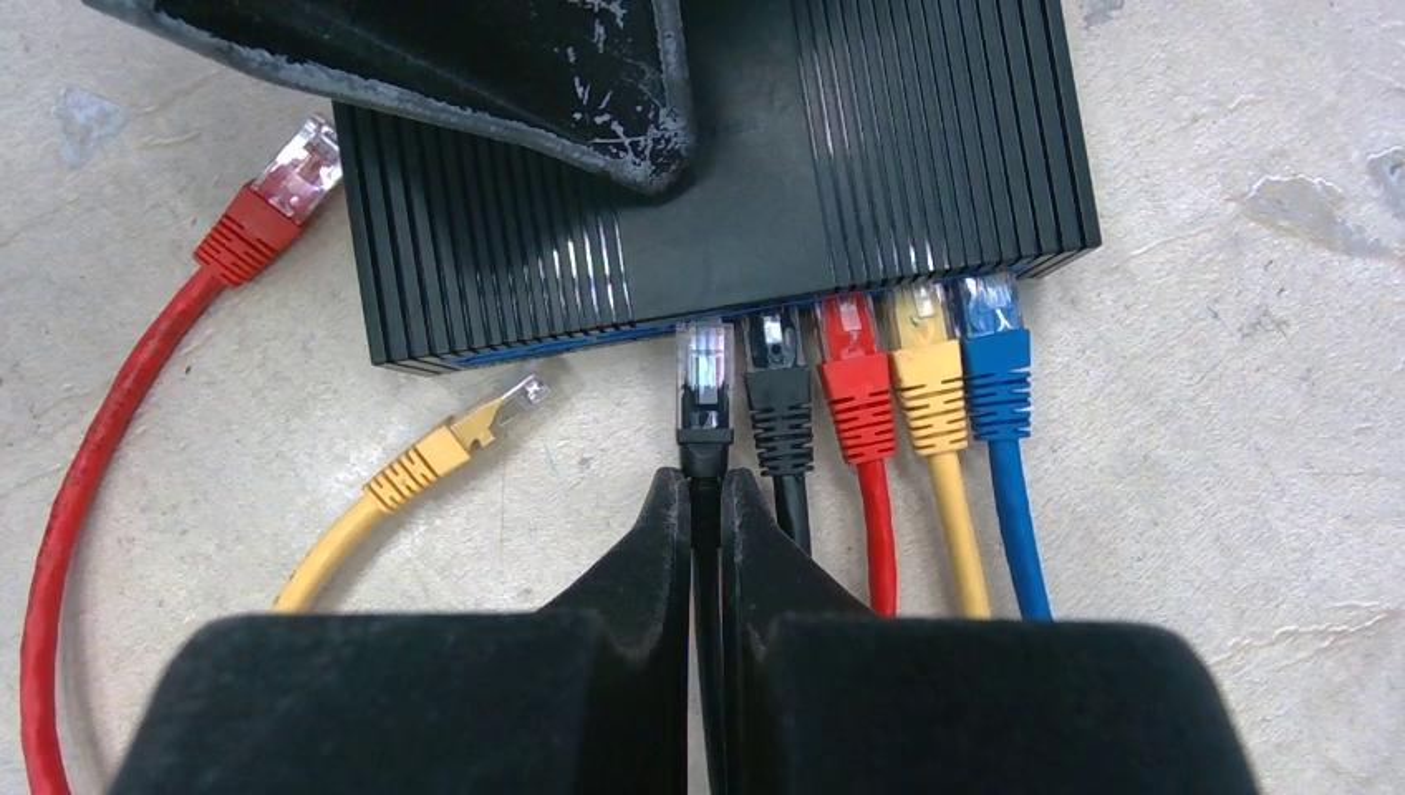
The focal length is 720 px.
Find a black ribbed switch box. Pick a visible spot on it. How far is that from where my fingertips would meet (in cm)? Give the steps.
Where the fingertips would meet: at (706, 535), depth ≈ 14.8 cm
Black ribbed switch box: at (890, 169), depth ≈ 13.4 cm
Forward = object depth - fingertip depth = 13.4 - 14.8 = -1.4 cm
Right of the fingertips ≈ 3.4 cm
Down from the fingertips ≈ -7.0 cm
Distance = √(forward² + right² + down²) = √((-1.4)² + 3.4² + (-7.0)²) = 7.9 cm
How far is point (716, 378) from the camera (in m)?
0.142
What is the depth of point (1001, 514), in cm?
15.1
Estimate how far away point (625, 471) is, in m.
0.161
